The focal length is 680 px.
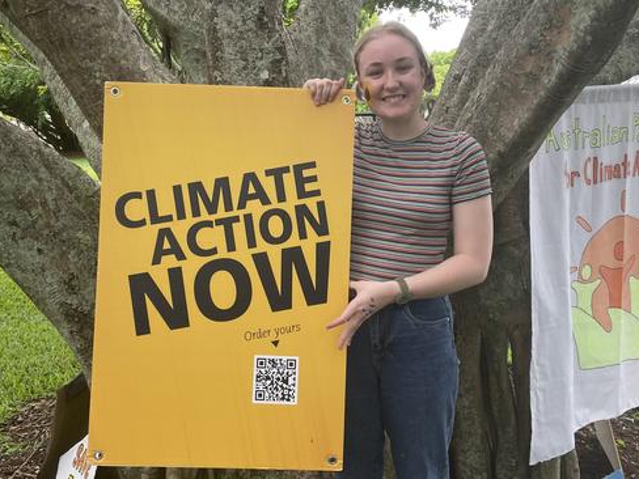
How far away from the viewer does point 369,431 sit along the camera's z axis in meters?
1.84

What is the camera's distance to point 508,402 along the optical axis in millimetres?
2731

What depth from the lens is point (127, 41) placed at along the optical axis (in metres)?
2.22

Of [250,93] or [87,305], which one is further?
[87,305]

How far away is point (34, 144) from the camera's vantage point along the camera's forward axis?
7.36ft

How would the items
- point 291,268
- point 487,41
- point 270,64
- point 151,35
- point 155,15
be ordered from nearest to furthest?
point 291,268
point 270,64
point 487,41
point 155,15
point 151,35

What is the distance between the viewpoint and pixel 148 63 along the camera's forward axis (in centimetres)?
230

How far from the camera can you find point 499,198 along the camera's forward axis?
227 cm

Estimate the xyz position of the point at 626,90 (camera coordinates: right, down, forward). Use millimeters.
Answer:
(1235, -598, 2702)

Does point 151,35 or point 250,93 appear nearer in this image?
point 250,93

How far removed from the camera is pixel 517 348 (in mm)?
2681

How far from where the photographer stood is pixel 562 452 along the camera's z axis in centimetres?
260

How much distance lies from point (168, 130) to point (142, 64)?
58 cm

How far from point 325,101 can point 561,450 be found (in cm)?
172

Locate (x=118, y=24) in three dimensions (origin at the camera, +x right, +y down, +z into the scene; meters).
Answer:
(-0.64, -0.69, 2.22)

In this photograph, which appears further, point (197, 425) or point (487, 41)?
point (487, 41)

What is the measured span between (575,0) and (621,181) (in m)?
1.16

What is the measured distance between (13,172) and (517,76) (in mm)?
1553

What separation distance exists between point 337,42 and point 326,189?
62.0 inches

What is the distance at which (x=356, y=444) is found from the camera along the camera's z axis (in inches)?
73.2

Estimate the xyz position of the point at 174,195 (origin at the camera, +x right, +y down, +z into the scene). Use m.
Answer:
(-0.37, -0.11, 1.76)

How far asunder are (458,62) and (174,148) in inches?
61.7

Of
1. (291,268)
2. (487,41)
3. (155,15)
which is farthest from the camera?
(155,15)
